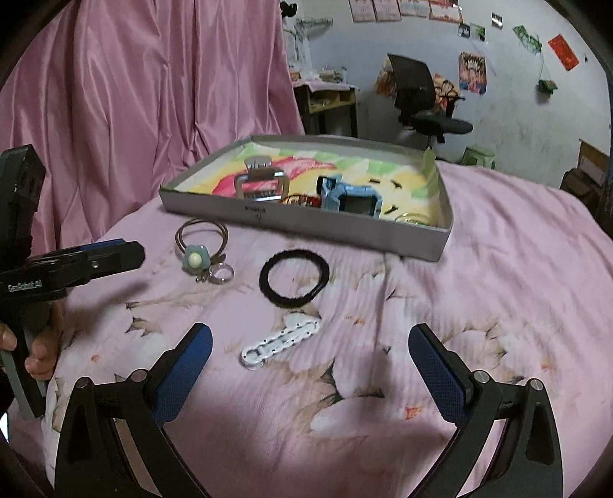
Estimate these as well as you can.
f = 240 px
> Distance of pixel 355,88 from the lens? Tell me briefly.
The depth at pixel 355,88 is 60.6 inches.
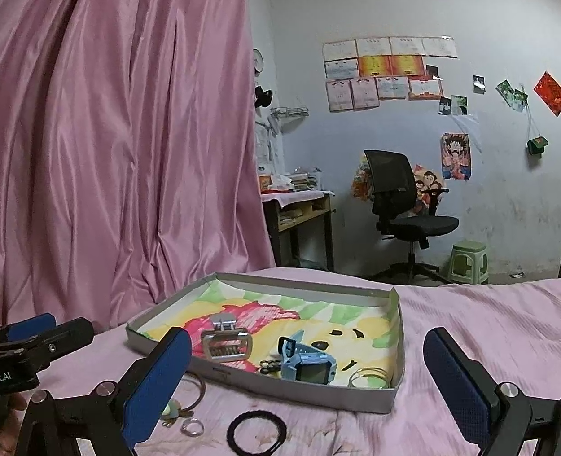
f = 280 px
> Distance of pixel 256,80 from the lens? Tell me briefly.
The depth at pixel 256,80 is 74.8 inches.
